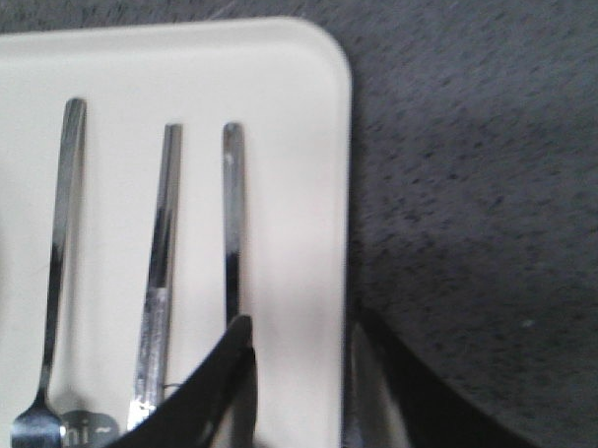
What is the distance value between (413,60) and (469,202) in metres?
0.070

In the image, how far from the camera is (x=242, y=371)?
0.296 ft

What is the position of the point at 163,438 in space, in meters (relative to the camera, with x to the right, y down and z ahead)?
(-0.019, 0.030, 0.068)

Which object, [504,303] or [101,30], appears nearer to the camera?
[504,303]

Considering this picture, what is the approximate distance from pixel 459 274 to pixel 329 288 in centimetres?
5.5

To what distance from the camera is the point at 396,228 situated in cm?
21.2

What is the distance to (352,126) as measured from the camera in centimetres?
22.2

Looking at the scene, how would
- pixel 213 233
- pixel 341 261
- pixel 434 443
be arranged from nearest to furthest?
1. pixel 434 443
2. pixel 341 261
3. pixel 213 233

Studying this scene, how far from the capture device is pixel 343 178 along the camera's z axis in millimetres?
205

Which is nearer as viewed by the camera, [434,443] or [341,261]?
[434,443]

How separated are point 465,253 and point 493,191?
29 millimetres

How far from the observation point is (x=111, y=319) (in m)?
0.221

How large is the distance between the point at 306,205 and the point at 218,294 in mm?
56

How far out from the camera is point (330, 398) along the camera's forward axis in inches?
7.63

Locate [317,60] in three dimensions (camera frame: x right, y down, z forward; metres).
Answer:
(0.008, -0.074, 0.218)

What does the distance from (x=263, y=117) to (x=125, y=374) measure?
13.1 cm

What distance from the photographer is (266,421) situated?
0.675 ft

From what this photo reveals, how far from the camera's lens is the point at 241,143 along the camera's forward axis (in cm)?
22.4

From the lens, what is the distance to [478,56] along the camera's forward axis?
0.219 meters

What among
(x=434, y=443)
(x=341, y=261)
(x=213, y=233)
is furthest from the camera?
(x=213, y=233)

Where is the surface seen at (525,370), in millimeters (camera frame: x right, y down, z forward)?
(91, 59, 198)
